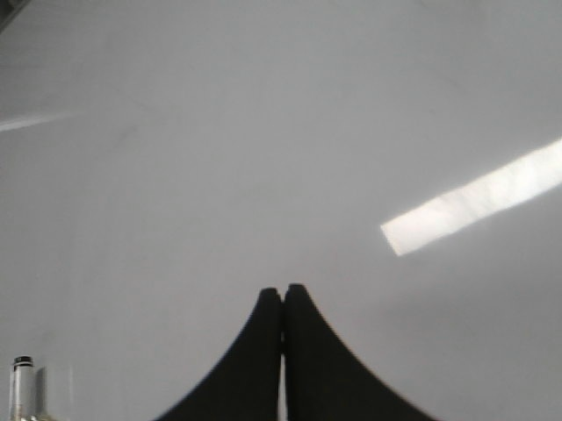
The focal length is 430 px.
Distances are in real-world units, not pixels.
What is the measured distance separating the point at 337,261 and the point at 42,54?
581 mm

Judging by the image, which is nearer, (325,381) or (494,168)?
(325,381)

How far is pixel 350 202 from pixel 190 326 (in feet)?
0.477

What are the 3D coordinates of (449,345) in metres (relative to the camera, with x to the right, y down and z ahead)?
(0.082, 0.071, 0.215)

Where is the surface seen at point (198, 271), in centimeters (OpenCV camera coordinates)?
(-6.6, 5.3, 32.6)

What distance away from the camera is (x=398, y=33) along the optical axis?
30.7 centimetres

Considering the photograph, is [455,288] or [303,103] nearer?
[455,288]

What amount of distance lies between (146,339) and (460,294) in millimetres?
229

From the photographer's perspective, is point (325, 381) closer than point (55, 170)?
Yes

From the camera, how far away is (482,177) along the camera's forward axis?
0.237m

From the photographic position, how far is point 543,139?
0.228m

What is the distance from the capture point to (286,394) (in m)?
0.097

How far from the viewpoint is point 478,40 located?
26.9cm

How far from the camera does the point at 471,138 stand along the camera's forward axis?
0.249 m

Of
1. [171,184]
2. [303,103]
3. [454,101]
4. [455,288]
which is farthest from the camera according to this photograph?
[171,184]

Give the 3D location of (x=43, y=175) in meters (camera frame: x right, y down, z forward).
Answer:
(-0.283, -0.030, 0.509)

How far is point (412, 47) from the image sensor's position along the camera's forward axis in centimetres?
29.5

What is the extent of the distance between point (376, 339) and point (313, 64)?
8.50 inches

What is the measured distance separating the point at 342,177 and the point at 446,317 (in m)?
0.109

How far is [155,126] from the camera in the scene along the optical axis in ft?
1.414

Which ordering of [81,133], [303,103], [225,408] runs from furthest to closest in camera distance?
[81,133] > [303,103] > [225,408]

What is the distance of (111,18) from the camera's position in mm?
555

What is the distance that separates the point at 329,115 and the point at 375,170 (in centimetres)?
6.3
